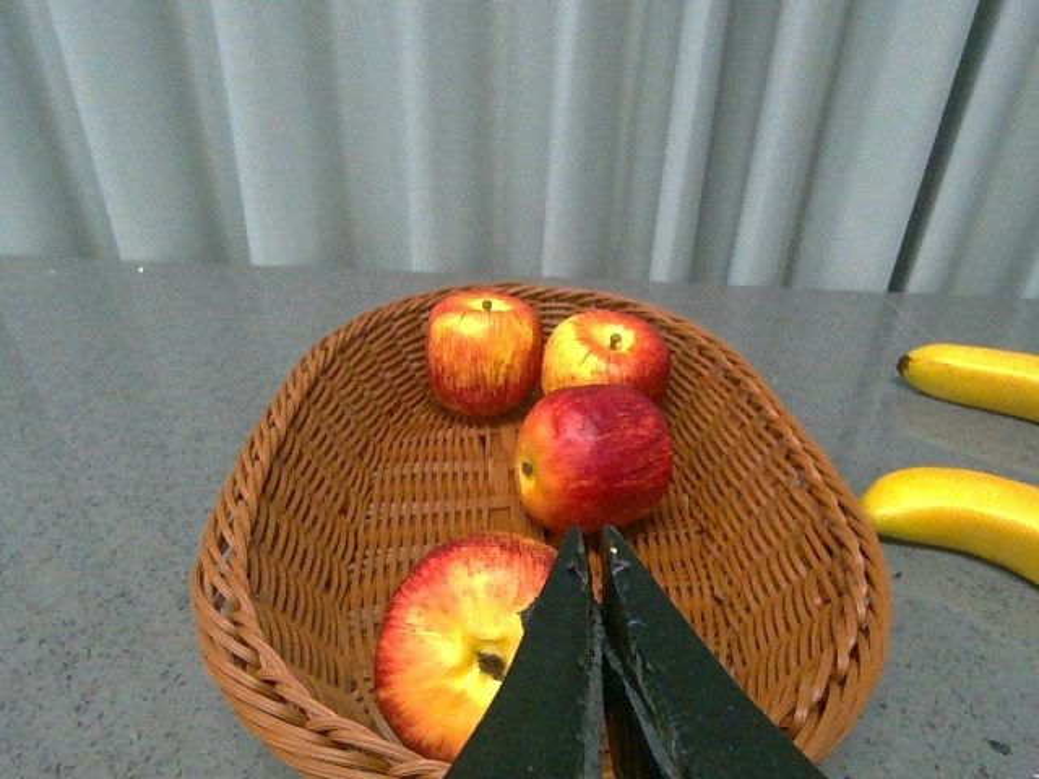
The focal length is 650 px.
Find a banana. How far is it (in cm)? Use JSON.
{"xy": [982, 515], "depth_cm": 30.4}
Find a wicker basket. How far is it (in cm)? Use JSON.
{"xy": [354, 474], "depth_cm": 32.7}
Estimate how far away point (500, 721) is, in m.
0.06
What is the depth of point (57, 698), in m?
0.24
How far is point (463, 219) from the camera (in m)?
0.66
